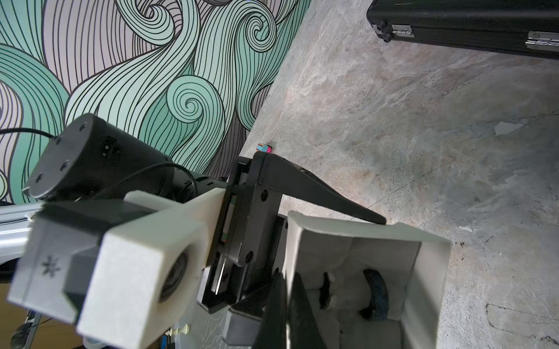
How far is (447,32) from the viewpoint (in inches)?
9.90

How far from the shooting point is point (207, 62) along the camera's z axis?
59.4 cm

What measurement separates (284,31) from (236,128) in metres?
0.344

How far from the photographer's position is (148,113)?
58.1 centimetres

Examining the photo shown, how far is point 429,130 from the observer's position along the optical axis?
27.2 cm

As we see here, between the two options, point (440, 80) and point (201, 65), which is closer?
point (440, 80)

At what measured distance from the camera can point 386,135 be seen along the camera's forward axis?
31.4 cm

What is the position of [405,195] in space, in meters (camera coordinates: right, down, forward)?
(0.168, 0.030, 0.272)

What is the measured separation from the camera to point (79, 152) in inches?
4.35

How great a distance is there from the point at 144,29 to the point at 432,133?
671 mm

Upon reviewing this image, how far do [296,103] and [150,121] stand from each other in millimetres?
443

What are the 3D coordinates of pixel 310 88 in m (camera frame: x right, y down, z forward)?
(0.066, -0.195, 0.491)

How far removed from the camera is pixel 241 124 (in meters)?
0.723

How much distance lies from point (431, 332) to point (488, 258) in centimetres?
17.6

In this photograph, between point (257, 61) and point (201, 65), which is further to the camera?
point (257, 61)

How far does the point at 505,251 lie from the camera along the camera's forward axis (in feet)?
0.641

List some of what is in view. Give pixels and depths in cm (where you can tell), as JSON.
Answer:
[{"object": "box", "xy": [357, 236]}, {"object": "shut black case", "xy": [465, 26], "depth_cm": 22.9}]

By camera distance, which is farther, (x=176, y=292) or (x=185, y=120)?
(x=185, y=120)
